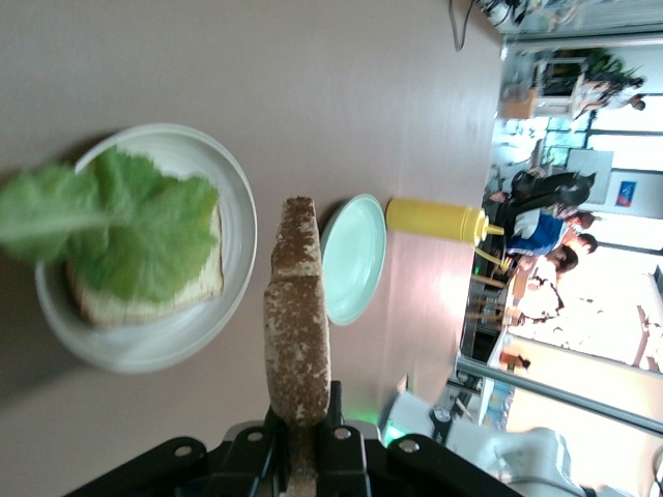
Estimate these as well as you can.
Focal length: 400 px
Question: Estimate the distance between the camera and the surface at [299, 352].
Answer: Approximately 12.4 cm

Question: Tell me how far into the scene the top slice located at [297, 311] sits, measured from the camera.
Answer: Approximately 13.0 cm

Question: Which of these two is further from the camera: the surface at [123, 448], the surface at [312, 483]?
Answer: The surface at [123, 448]

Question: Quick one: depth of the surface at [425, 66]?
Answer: Approximately 78.7 cm

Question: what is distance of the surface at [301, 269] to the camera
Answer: Approximately 14.5 cm

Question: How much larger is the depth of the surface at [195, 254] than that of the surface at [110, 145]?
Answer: Approximately 6.4 cm

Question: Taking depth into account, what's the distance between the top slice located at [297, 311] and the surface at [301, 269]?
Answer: Approximately 2.0 cm

